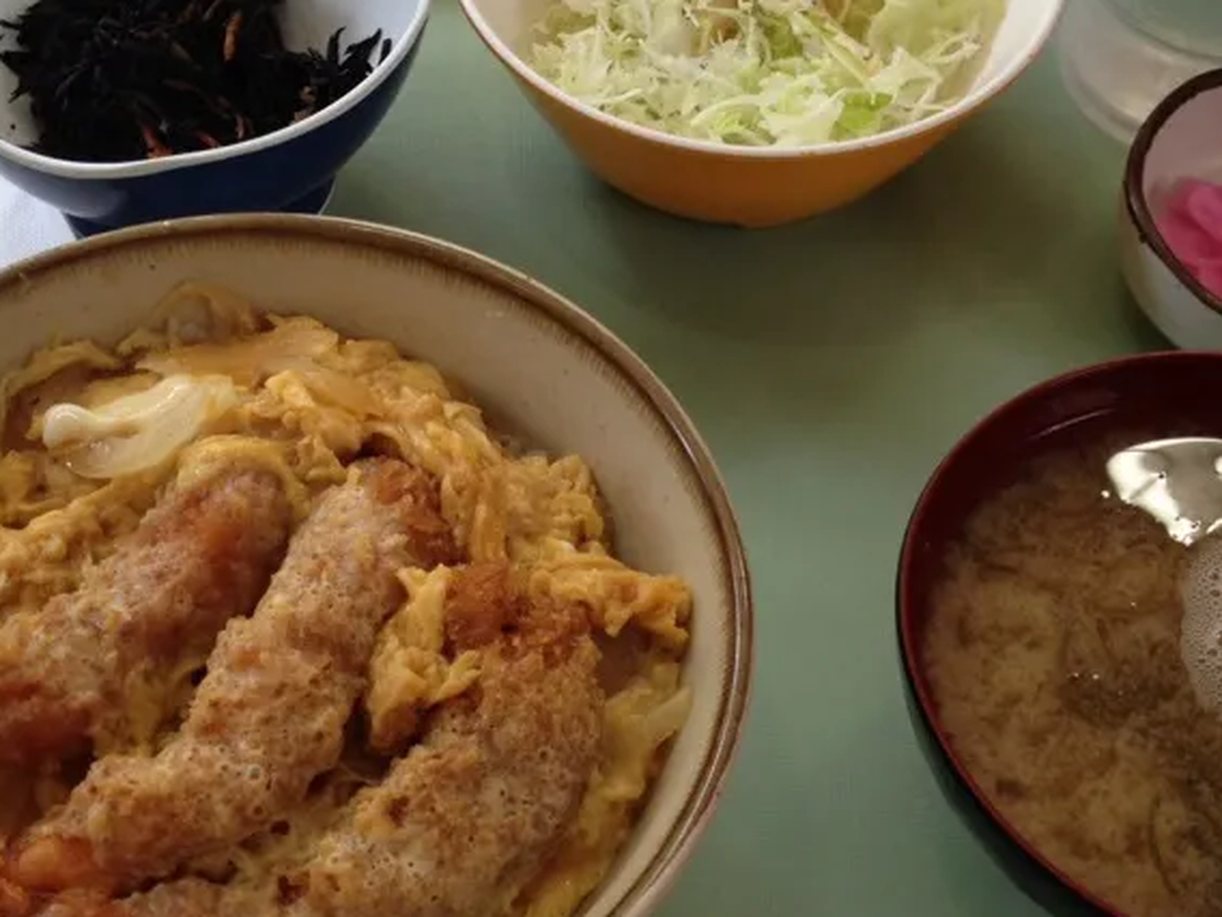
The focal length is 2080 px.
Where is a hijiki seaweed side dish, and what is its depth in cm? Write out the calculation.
Location: (173, 54)
Endpoints: (9, 67), (384, 37)
Span in pixels = sqrt((384 - 9)**2 + (67 - 37)**2) = 376 px
Physical span ~ 7.4 cm
Depth = focal length * physical span / span in pixels = 2080 * 7.4 / 376 = 40.9 cm
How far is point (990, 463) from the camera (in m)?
0.357
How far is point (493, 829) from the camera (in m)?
0.302
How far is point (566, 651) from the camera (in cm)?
31.9
